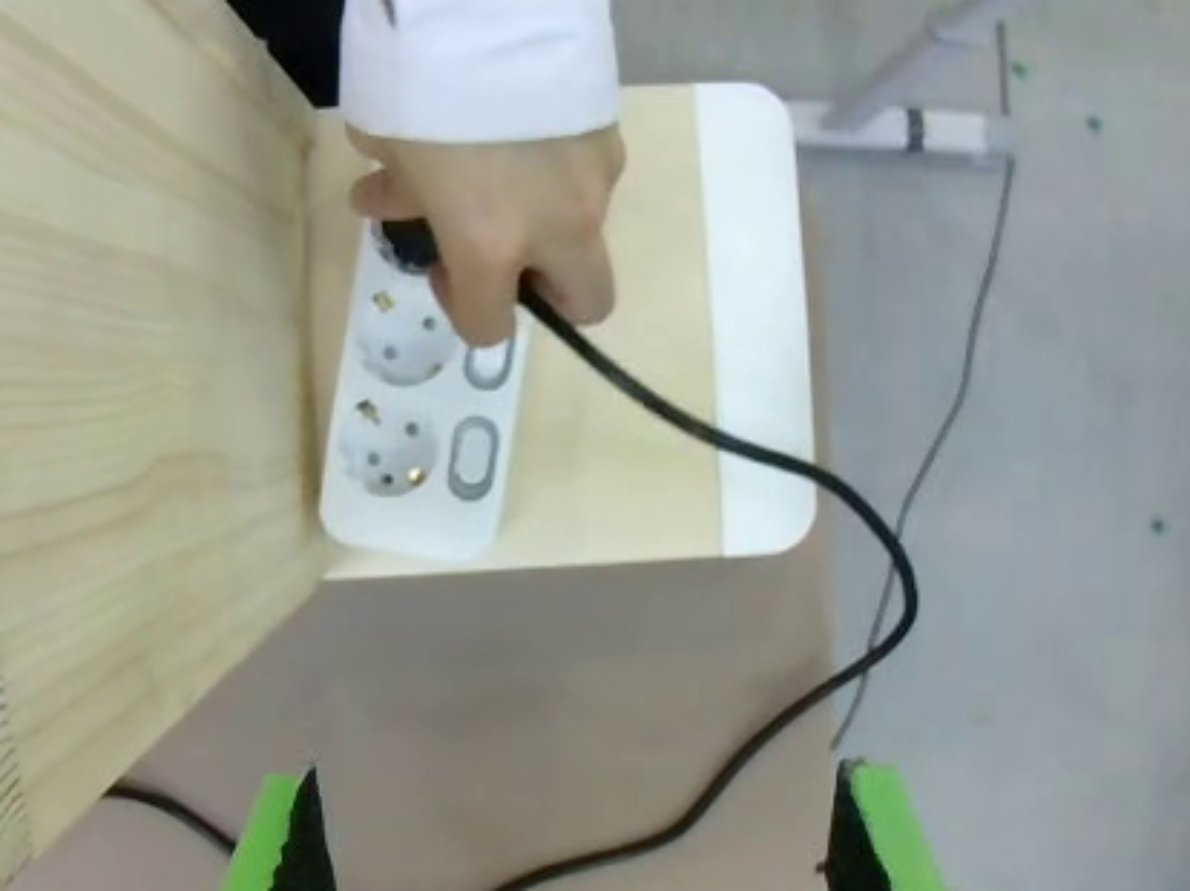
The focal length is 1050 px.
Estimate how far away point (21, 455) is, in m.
0.169
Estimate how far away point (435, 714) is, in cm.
49.3
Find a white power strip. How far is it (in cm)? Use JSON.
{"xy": [426, 403], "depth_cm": 38.3}
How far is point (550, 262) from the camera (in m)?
0.308
